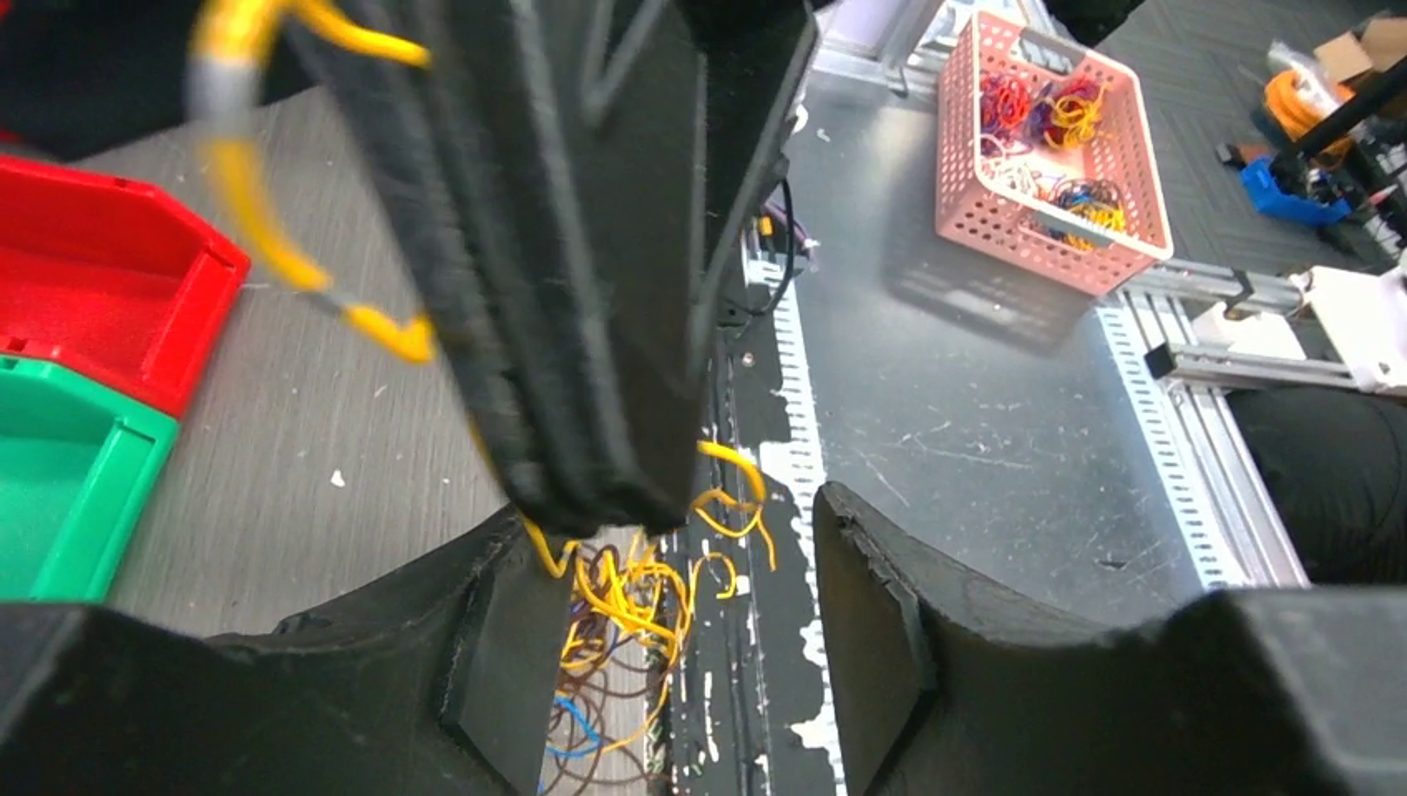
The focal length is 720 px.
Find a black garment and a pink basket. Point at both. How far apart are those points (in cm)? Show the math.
Black garment: at (1326, 435), depth ≈ 69.5 cm
Pink basket: at (994, 219), depth ≈ 66.8 cm
Difference across the image ≈ 39.5 cm
Depth difference = 69.5 − 66.8 = 2.7 cm
Distance = √(difference across the image² + depth difference²) = √(39.5² + 2.7²) = 39.6 cm
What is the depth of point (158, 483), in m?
0.408
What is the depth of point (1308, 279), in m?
0.825
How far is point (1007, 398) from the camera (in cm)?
63.2
